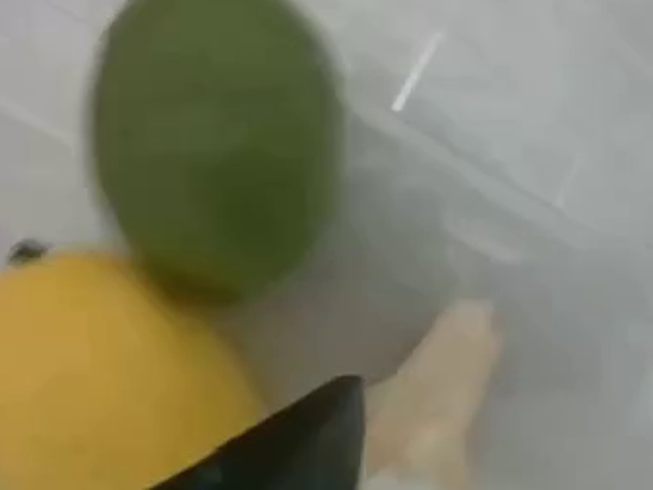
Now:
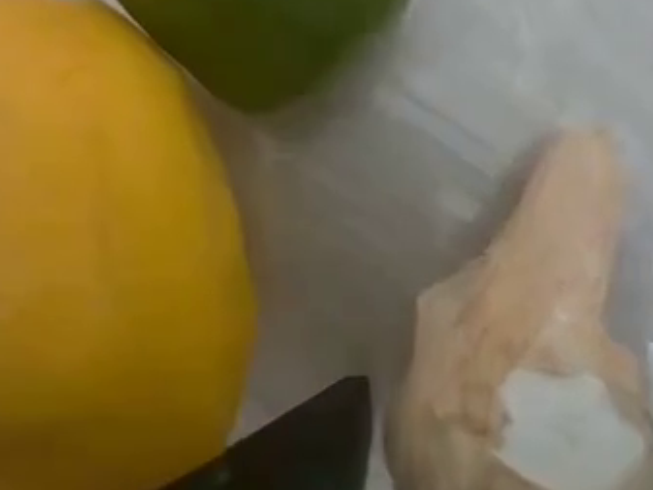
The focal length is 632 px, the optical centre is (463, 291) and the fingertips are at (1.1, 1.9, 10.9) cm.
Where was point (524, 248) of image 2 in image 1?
[405, 387]
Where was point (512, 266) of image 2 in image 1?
[396, 399]
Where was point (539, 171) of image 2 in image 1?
[427, 335]
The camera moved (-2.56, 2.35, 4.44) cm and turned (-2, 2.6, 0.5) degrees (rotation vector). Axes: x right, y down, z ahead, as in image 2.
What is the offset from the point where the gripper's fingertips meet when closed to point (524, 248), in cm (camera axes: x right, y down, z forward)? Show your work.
In image 1: (405, 387)
Lens distortion: small
Corrected for the turn = (405, 387) rotated by (2, -2.6, -0.5) degrees = (377, 366)
Parallax in x = 377 - 524 = -147 px
Pixels from centre = 377 - 463 = -86 px
Depth = (focal length × move right - pixels from centre × move ahead) / parallax = (632 × (-2.56) - (-86) × 4.44) / (-147) = (-1617.92 - (-381.84)) / (-147) = -1236.08 / (-147) = 8.4 cm
Right of the camera = (x - centre x) × depth / focal length = (524 - 463) × 8.4 / 632 = 0.8 cm
Down from the camera = (y - centre y) × depth / focal length = (248 - 291) × 8.4 / 632 = -0.6 cm
Offset = (right, down, depth) - fingertips = (0.8, -0.6, 8.4) - (1.1, 1.9, 10.9) = (-0.3, -2.5, -2.5) cm
Between the fingers? no
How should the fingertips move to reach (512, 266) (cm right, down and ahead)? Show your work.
In image 1: (396, 399)
Lens distortion: small
Corrected for the turn = (396, 399) rotated by (2, -2.6, -0.5) degrees = (368, 378)
Parallax in x = 368 - 512 = -144 px
Pixels from centre = 368 - 463 = -95 px
Depth = (focal length × move right - pixels from centre × move ahead) / parallax = (632 × (-2.56) - (-95) × 4.44) / (-144) = (-1617.92 - (-421.8)) / (-144) = -1196.12 / (-144) = 8.3 cm
Right of the camera = (x - centre x) × depth / focal length = (512 - 463) × 8.3 / 632 = 0.6 cm
Down from the camera = (y - centre y) × depth / focal length = (266 - 291) × 8.3 / 632 = -0.3 cm
Offset = (right, down, depth) - fingertips = (0.6, -0.3, 8.3) - (1.1, 1.9, 10.9) = (-0.5, -2.2, -2.6) cm
Between the fingers? no
